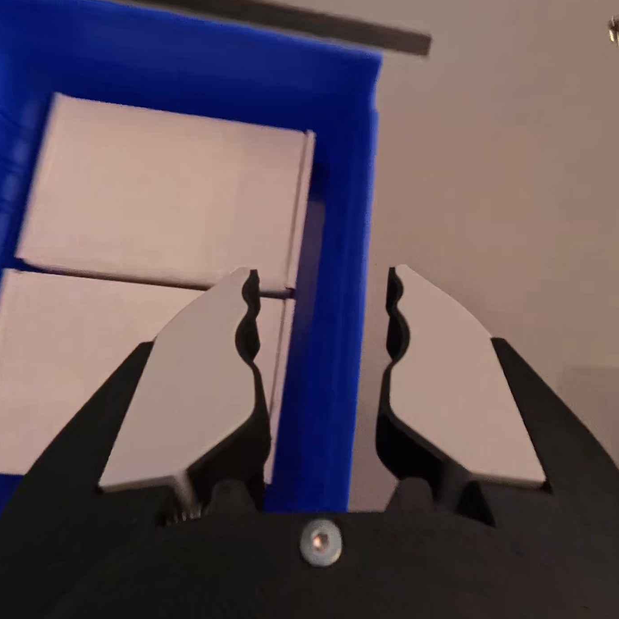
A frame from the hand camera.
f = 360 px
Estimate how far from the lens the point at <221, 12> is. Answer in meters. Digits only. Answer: 0.291
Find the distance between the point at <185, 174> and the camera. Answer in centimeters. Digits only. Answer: 21.7
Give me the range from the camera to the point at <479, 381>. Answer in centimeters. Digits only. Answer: 8.0
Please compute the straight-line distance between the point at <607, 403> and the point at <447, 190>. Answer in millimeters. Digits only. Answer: 225
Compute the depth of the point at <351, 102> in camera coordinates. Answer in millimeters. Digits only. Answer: 212
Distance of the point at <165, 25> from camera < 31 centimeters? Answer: Yes.
